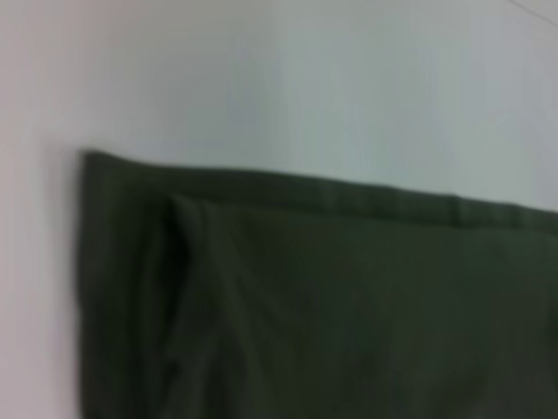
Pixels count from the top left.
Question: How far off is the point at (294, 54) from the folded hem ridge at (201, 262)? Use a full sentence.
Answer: The folded hem ridge at (201, 262) and the point at (294, 54) sit about 14.6 cm from each other.

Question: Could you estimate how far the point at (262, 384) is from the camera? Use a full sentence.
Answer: Looking through the camera, the point at (262, 384) is about 26.1 cm away.

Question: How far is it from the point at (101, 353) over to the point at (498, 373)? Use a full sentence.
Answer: From the point at (101, 353) to the point at (498, 373) it is 27.1 cm.

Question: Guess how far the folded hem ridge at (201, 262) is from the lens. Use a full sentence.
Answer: Relative to the camera, the folded hem ridge at (201, 262) sits at a depth of 25.4 cm.

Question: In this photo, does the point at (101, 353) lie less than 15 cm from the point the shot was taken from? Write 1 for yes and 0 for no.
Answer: 0

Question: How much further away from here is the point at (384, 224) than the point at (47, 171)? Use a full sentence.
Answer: From the viewpoint, the point at (384, 224) is farther than the point at (47, 171) by approximately 11.9 cm.

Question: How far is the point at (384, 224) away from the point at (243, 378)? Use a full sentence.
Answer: The straight-line distance between the point at (384, 224) and the point at (243, 378) is 13.9 cm.

